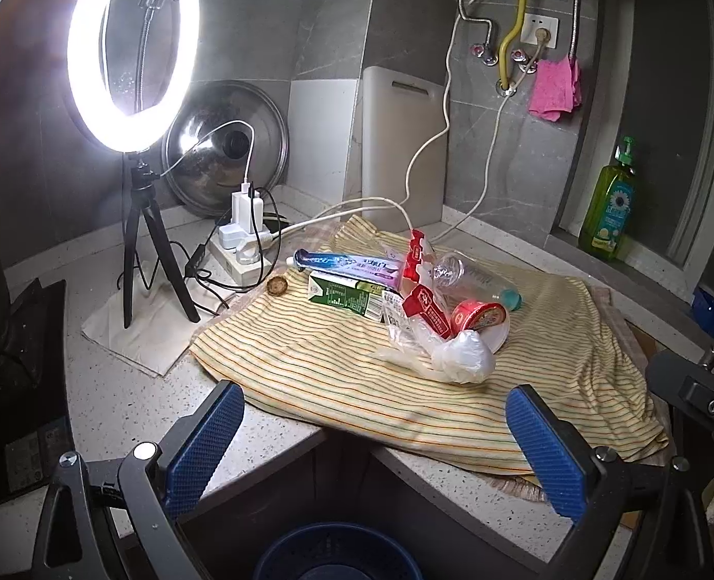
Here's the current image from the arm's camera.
Question: How far off is the pot lid @ (225, 148) from whoever took this picture, in millimeters?
Answer: The pot lid @ (225, 148) sits about 568mm away.

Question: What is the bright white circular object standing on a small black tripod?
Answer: It is a ring light.

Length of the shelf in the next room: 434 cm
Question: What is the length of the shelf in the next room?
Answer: The shelf in the next room is 434 cm long.

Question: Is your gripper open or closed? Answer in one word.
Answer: Open

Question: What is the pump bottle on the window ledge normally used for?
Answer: It is normally used for dispensing liquid soap or detergent for washing.

